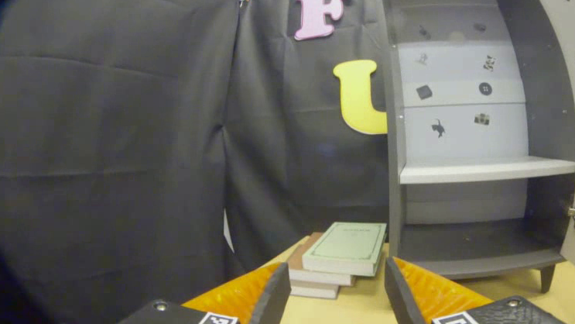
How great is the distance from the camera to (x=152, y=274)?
732 mm

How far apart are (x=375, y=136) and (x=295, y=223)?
55.2cm

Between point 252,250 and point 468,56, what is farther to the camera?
point 252,250

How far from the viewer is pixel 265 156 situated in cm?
105.8

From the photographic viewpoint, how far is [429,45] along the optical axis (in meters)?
0.568

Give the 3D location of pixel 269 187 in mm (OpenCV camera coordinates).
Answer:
(-80, 125, 1081)

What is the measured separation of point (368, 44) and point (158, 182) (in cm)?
101.2

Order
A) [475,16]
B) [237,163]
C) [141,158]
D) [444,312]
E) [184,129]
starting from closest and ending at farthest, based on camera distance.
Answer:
1. [444,312]
2. [475,16]
3. [141,158]
4. [184,129]
5. [237,163]

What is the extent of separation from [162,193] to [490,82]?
3.788 feet

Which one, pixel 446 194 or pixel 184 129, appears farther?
pixel 184 129

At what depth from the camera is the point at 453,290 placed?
0.278 ft

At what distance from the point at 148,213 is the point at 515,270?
1036 mm

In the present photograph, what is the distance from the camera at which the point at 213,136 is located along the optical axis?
1.067 m

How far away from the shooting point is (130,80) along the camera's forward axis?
0.715 meters

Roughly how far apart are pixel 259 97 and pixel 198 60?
35.5 cm

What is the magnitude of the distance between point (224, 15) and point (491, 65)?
1273 millimetres

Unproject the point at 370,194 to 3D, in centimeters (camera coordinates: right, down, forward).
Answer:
(29.7, 14.1, 85.9)

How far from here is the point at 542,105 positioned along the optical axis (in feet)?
1.077

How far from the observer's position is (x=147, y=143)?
2.609ft

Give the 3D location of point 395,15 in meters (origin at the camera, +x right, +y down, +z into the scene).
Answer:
(0.328, -0.539, 0.607)

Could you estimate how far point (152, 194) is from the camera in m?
0.801

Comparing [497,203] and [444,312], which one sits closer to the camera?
[444,312]

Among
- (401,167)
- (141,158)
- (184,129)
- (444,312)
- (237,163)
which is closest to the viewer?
(444,312)
